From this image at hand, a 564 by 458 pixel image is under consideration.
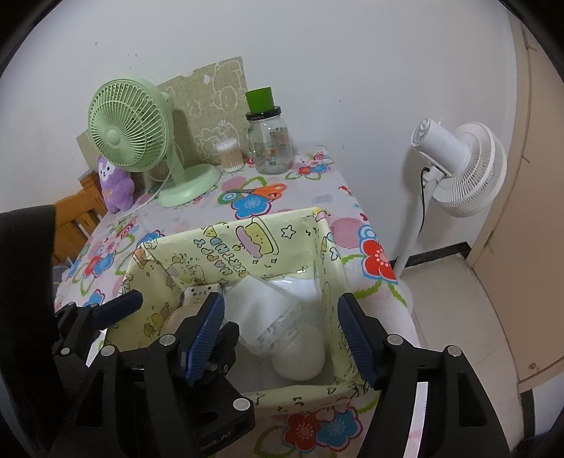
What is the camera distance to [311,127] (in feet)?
1.700

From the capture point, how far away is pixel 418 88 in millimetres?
416

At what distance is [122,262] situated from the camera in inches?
13.57

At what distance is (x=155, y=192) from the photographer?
539 mm

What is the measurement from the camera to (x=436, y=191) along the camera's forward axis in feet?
1.571

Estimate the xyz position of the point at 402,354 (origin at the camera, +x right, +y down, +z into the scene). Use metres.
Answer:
(0.045, 0.041, 0.062)

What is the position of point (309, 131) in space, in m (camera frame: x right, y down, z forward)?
(0.079, -0.296, 0.527)

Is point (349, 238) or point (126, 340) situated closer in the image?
point (126, 340)

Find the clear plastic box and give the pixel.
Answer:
[267, 309]

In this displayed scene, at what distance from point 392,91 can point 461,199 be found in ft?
1.121

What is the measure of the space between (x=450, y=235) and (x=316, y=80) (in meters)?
1.020

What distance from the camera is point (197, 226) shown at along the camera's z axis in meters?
0.374

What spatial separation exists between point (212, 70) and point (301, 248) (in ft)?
1.633

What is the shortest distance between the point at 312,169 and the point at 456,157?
0.378m

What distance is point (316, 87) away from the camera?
0.441 meters

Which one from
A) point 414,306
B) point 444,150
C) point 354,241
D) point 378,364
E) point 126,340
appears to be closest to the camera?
point 378,364

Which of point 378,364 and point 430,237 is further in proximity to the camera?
point 430,237

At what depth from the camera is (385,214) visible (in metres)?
0.737
